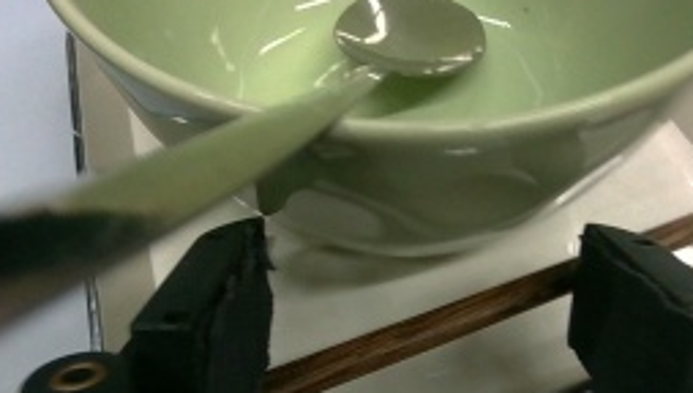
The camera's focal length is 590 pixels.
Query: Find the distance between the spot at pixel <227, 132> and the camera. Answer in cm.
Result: approx. 7.2 cm
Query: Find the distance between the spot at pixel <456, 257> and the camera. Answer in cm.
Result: approx. 13.0 cm
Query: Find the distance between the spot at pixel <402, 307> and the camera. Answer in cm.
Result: approx. 12.4 cm
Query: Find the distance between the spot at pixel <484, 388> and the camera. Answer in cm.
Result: approx. 11.2 cm
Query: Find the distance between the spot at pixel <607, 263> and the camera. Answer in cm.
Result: approx. 8.3 cm
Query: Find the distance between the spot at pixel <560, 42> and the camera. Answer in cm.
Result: approx. 14.7 cm
